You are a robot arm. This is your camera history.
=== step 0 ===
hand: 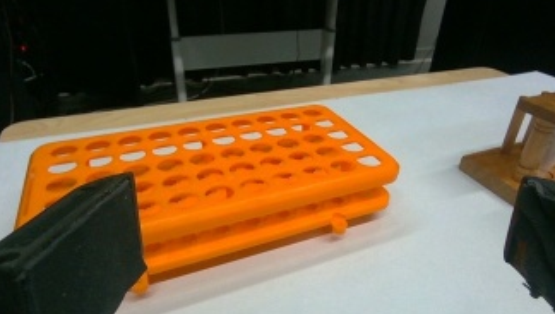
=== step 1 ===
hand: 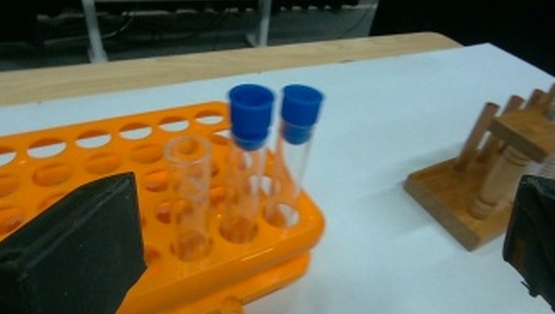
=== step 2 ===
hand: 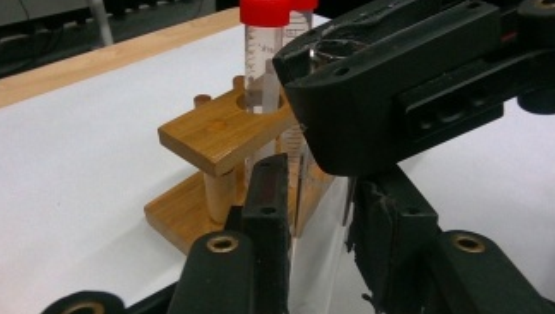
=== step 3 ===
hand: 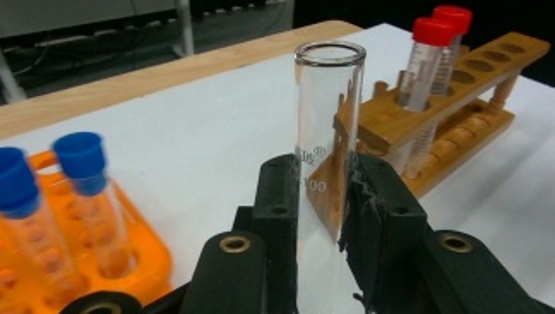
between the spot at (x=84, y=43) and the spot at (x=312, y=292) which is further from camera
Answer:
the spot at (x=84, y=43)
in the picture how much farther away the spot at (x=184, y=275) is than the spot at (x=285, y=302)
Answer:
~139 millimeters
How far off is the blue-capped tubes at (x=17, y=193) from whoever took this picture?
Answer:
~117 millimeters
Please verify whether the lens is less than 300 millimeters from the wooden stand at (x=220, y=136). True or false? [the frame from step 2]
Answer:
true
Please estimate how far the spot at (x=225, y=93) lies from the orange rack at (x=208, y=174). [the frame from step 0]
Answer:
~1899 millimeters
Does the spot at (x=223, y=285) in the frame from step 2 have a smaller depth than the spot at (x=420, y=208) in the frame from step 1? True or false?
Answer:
true
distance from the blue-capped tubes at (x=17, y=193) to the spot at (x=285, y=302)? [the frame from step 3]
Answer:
~92 millimeters
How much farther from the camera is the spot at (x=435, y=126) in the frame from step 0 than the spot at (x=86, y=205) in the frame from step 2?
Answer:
201 millimeters
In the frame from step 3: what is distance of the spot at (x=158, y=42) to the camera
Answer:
~2027 millimeters
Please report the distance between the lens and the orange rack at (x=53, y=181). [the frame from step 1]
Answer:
~183 millimeters
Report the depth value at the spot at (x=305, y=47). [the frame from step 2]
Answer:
~89 millimeters
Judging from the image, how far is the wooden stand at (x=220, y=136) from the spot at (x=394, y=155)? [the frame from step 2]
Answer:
~92 millimeters
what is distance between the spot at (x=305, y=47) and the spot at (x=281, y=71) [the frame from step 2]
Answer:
~8 millimeters
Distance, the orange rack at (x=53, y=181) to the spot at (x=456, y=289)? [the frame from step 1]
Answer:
~231 millimeters
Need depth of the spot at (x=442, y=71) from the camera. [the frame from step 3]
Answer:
~228 millimeters
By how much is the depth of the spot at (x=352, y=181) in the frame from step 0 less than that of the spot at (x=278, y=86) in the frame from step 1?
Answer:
124 millimeters
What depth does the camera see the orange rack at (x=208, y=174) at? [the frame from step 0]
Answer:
~259 millimeters
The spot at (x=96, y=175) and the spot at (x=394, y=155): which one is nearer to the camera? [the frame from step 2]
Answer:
the spot at (x=394, y=155)
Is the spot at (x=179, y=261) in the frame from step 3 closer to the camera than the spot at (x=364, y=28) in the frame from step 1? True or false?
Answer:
true
